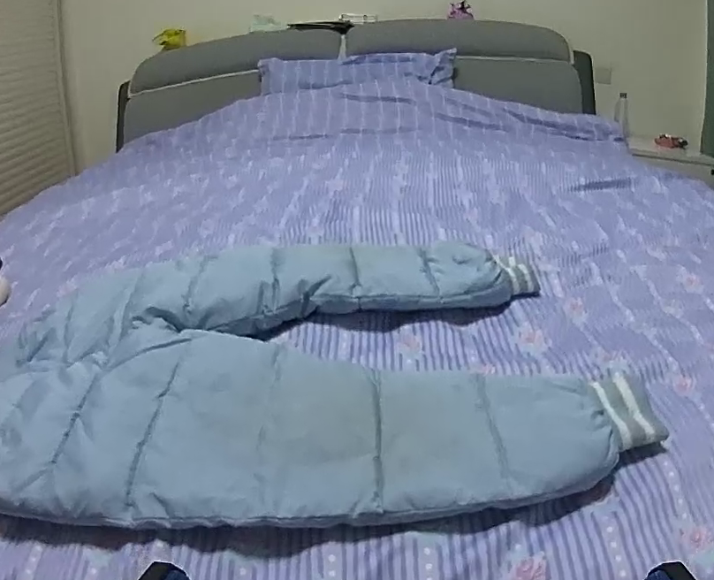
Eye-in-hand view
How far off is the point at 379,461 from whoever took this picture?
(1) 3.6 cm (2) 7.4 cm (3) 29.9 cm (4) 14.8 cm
3
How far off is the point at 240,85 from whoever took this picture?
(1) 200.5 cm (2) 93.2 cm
1
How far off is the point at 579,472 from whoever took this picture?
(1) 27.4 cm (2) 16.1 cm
1
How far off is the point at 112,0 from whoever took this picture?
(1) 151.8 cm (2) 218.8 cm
2
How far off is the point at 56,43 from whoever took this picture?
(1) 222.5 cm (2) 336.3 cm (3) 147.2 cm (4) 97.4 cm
1
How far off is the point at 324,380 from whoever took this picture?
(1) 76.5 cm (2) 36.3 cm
2
